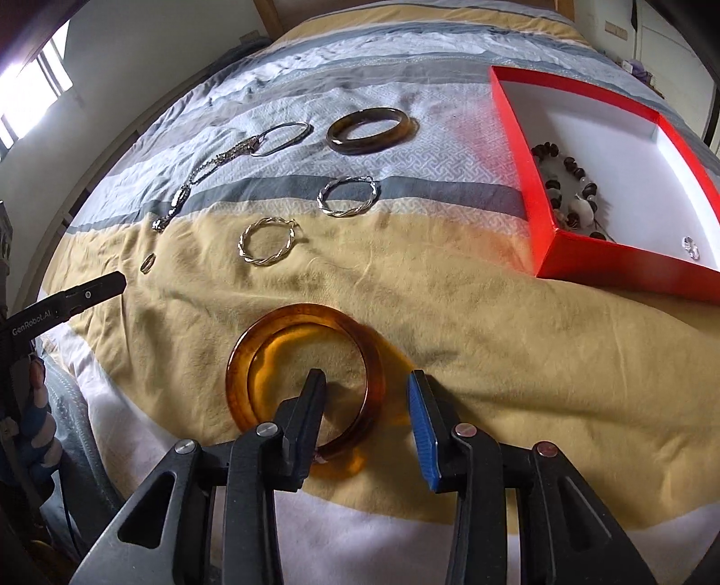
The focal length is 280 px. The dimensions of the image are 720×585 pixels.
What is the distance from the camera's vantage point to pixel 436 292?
12.3 cm

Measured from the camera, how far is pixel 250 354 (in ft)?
0.428

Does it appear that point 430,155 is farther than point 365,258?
Yes

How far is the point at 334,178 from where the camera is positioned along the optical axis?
0.181 meters

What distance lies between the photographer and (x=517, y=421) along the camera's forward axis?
0.093m

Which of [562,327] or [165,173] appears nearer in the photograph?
[562,327]

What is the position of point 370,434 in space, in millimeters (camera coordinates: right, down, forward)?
(2, 53, 107)

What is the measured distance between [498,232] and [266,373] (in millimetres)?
138

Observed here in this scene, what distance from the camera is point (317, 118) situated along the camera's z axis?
241 mm

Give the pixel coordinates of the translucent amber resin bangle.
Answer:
(306, 355)

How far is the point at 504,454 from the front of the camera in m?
0.065

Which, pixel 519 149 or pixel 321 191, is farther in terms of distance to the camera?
pixel 321 191

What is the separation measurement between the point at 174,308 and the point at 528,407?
21.0 centimetres

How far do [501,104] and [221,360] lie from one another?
259mm

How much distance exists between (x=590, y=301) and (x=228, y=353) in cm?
17.9

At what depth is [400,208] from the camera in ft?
0.501

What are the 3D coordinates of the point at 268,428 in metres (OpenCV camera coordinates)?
(-0.029, 0.036, 0.074)

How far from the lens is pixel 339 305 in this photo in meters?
0.133

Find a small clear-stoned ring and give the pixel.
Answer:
(691, 248)
